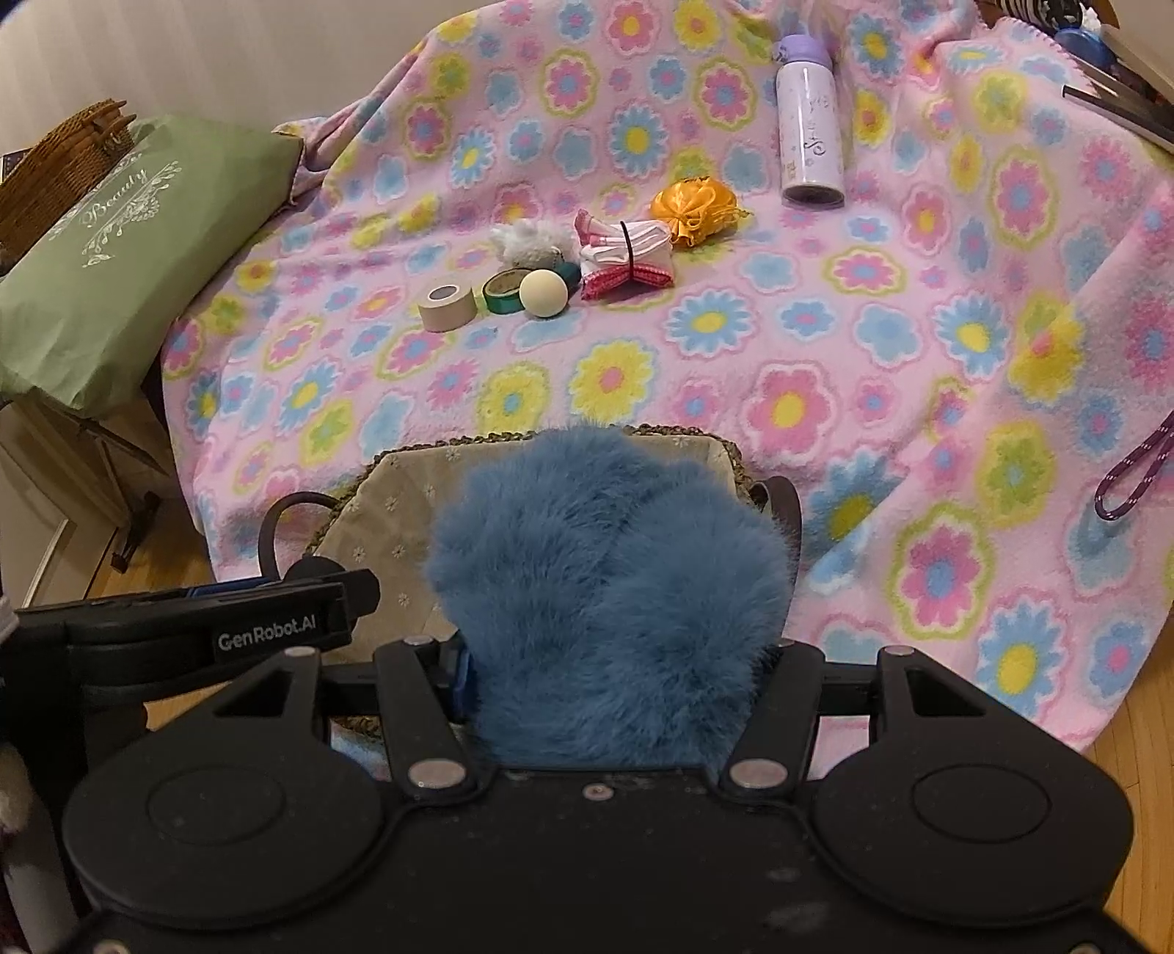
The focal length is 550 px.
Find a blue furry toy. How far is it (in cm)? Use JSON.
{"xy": [617, 597], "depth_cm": 10.1}
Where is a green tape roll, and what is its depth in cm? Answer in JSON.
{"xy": [503, 299], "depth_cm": 42.6}
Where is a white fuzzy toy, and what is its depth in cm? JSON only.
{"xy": [527, 243], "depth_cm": 42.9}
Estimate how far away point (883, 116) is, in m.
0.39
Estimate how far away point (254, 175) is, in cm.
50.9
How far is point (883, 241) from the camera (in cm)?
38.9
